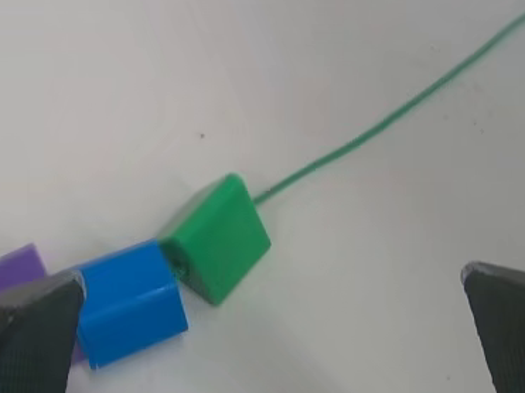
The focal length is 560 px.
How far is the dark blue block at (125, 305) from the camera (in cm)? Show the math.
Physical span ≈ 2.7 cm
Endpoints: (107, 257), (141, 348)
Span in the image = √((141 − 107)² + (348 − 257)²) = 97 px
Depth = focal length × physical span ÷ span in the image = 560 × 2.7 ÷ 97 = 15.6 cm
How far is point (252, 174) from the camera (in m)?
0.21
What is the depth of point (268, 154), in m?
0.21
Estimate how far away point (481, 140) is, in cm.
22.4
